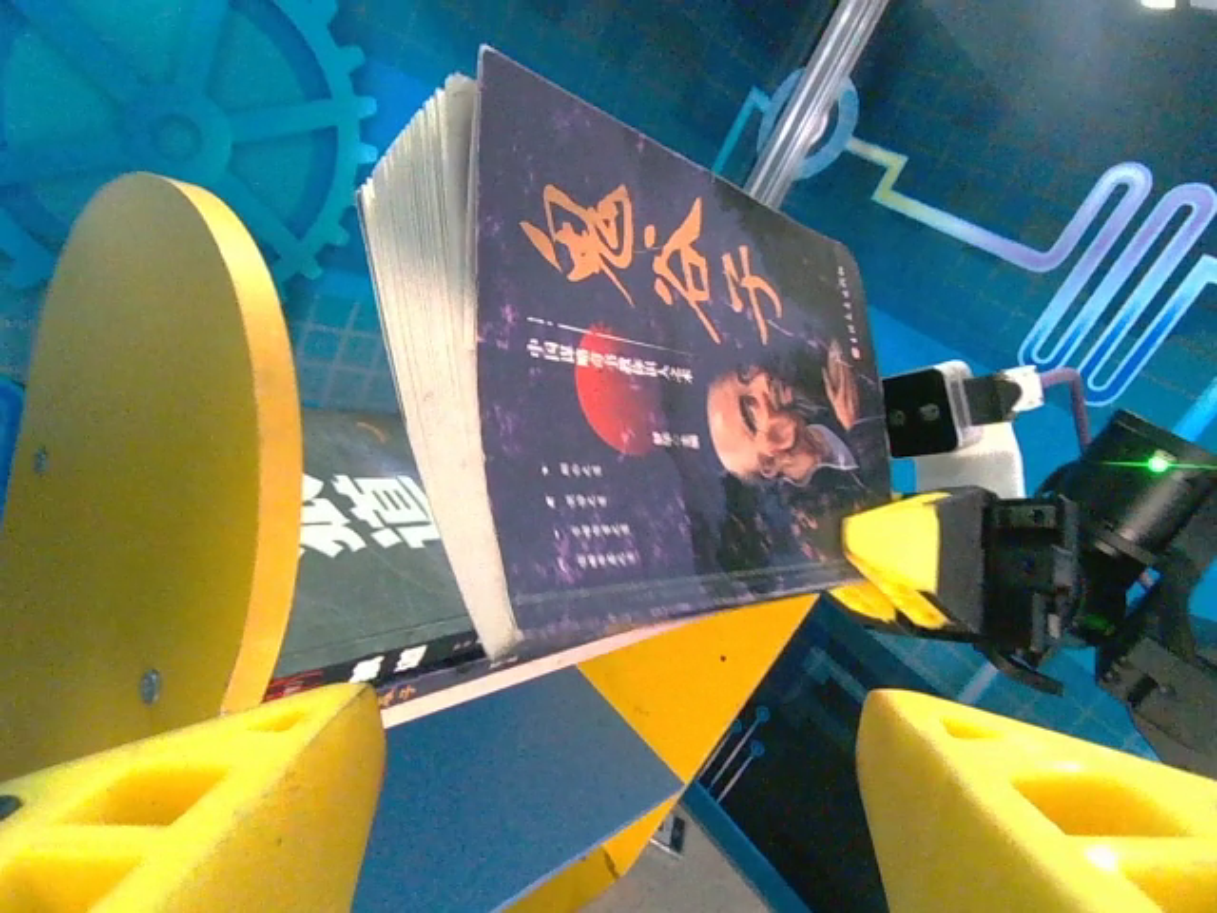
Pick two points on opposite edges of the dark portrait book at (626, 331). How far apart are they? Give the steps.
Actual size ≈ 14.7 cm
Edge pixels: (579, 100), (685, 614)
Size in pixels = √((685 - 579)² + (614 - 100)²) = 525 px
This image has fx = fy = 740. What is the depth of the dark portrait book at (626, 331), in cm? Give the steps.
Distance = focal length × actual size / size in pixels = 740 × 14.7 / 525 = 20.7 cm
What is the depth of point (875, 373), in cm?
32.3
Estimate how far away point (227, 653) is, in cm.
20.1
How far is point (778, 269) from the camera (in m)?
0.28
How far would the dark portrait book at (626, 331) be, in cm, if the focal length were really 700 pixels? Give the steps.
Distance = focal length × actual size / size in pixels = 700 × 14.7 / 525 = 19.6 cm
